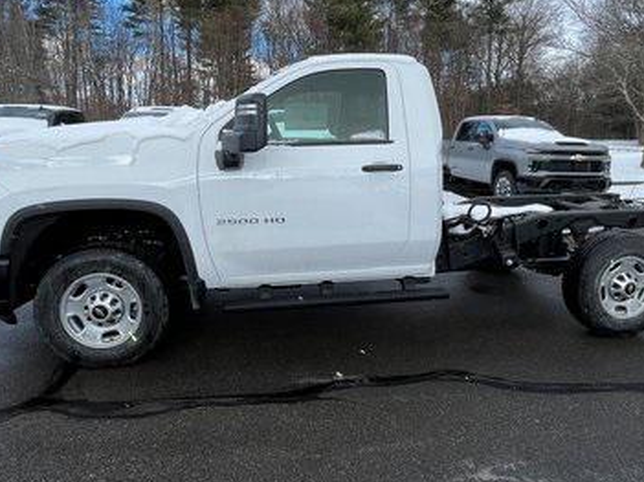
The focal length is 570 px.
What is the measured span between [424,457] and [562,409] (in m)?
1.08

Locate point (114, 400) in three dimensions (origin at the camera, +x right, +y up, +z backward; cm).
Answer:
(-132, -101, -373)

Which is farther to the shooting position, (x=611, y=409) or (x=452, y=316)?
(x=452, y=316)

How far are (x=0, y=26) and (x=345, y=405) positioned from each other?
37.5 meters

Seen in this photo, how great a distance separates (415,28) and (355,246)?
3513cm

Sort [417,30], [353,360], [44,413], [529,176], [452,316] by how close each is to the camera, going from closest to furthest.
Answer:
1. [44,413]
2. [353,360]
3. [452,316]
4. [529,176]
5. [417,30]

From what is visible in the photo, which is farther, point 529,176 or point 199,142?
point 529,176

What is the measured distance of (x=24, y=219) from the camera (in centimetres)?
388

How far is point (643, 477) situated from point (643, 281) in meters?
2.26

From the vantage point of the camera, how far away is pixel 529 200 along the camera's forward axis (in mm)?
5844

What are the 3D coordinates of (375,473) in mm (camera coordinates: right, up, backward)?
(272, -1170, -2968)

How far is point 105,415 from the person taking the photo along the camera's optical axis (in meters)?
3.56

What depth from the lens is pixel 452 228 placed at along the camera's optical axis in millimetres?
4826

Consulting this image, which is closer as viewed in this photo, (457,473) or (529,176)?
(457,473)

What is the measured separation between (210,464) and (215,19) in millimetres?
30515

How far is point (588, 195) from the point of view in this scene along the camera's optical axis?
5685 millimetres

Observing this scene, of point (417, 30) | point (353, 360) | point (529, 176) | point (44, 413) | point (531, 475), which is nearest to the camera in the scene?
point (531, 475)

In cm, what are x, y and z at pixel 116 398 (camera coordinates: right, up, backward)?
(-132, -100, -376)

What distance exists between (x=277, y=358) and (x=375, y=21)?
102 ft

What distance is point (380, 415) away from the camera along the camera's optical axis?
3547mm

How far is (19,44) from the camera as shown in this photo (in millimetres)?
32435

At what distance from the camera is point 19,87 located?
31707 mm

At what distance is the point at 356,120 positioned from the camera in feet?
13.2
